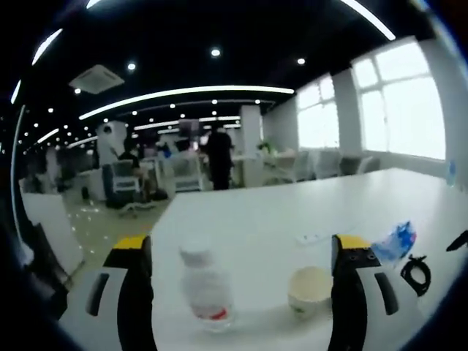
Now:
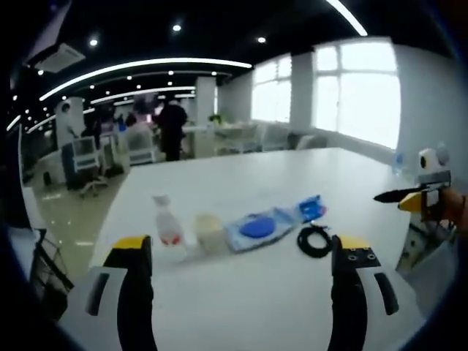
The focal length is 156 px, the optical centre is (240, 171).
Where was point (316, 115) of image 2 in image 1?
[366, 136]
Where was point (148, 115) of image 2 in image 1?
[195, 143]
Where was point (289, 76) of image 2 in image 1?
[333, 97]
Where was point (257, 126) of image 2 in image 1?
[308, 154]
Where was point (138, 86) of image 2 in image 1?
[182, 115]
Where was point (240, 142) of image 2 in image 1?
[292, 171]
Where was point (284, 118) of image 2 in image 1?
[333, 142]
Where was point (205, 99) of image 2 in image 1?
[251, 129]
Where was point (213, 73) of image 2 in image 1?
[257, 101]
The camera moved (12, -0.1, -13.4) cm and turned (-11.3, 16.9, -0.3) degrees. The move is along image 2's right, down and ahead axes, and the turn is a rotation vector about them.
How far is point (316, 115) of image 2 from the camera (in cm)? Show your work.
In image 1: (366, 136)
Lens distortion: too large to triangulate
Estimated depth ≈ 260.7 cm
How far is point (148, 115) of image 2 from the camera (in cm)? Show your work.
In image 1: (195, 143)
Lens distortion: too large to triangulate
Estimated depth ≈ 267.4 cm
